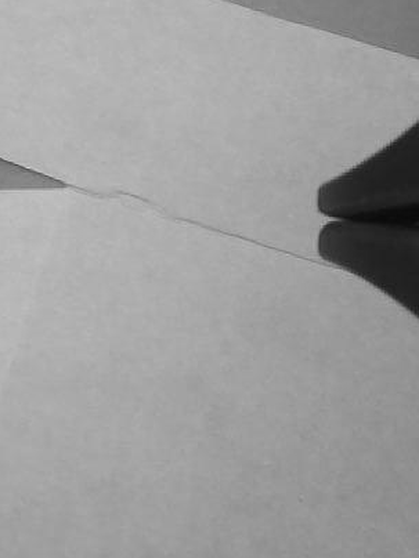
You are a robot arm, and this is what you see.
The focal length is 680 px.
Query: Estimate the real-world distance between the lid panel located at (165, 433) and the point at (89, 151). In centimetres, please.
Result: 12.9 centimetres
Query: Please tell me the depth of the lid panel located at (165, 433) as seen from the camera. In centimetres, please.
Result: 30.3 centimetres
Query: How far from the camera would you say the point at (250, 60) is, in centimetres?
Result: 30.2 centimetres
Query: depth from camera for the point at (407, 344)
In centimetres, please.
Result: 30.4 centimetres
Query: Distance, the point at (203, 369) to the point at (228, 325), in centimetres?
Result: 2.2 centimetres
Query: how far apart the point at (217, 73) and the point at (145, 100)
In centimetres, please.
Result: 3.4 centimetres
